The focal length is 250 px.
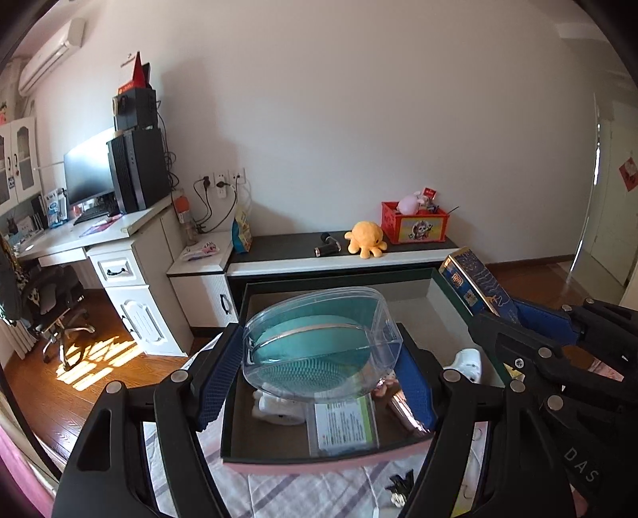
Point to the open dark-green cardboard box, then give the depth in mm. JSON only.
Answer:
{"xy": [239, 422], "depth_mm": 173}

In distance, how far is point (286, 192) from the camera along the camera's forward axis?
48.79 inches

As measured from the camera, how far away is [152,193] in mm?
923

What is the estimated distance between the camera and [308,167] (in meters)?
1.183

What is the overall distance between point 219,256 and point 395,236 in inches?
33.60

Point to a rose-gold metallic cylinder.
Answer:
(403, 406)

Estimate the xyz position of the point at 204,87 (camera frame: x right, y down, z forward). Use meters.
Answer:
(-0.549, -0.881, 0.916)

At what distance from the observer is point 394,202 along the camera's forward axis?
1292 mm

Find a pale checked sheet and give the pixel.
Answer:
(302,494)

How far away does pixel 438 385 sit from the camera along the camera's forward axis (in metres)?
0.067

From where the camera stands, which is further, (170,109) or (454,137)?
(454,137)

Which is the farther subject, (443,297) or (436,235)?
(436,235)

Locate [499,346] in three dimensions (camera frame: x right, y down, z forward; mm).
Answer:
(87, 39, 85)

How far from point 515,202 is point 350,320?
199.3 cm

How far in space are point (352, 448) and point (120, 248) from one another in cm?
99.0

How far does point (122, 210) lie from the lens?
0.854 metres

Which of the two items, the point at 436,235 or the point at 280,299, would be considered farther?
the point at 436,235

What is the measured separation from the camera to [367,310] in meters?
0.107

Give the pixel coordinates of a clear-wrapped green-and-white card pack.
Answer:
(342,426)

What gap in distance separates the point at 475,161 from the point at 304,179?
1.074m

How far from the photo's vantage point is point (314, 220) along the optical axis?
1325 mm
